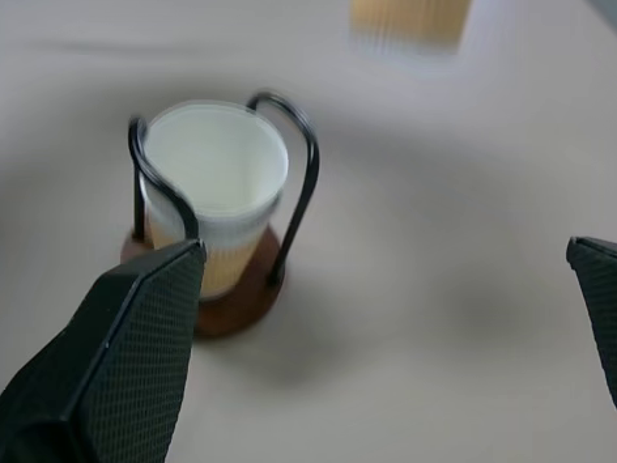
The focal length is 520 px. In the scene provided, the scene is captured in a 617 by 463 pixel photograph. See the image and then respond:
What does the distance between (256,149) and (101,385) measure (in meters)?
0.212

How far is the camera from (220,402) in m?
0.293

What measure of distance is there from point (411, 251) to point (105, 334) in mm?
328

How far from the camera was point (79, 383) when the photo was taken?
0.062 m

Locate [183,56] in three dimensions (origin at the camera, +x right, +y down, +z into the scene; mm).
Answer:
(-107, -150, 438)

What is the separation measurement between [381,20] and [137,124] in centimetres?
12.3

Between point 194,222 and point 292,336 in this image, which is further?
point 292,336

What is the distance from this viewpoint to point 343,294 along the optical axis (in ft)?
1.136

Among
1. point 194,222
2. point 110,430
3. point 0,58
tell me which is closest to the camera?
point 110,430

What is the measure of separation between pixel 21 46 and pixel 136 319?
0.421m

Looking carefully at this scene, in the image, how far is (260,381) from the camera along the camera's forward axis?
304 mm

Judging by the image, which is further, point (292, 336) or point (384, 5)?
point (292, 336)

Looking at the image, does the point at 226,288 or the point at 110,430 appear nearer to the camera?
the point at 110,430

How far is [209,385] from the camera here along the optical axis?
0.296 m

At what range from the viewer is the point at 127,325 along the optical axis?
70 mm

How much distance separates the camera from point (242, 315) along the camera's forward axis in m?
0.315

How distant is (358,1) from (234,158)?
100 millimetres

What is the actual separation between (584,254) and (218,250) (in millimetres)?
189

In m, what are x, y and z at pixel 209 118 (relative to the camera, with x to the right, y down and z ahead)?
(-0.050, -0.058, 0.264)

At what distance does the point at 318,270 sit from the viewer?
1.155 ft

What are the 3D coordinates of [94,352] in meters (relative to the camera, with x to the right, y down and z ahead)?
(-0.026, 0.015, 0.065)

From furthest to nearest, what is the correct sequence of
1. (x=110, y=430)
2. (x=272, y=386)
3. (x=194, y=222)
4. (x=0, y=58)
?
(x=0, y=58)
(x=272, y=386)
(x=194, y=222)
(x=110, y=430)

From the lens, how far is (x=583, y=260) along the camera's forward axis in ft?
0.323
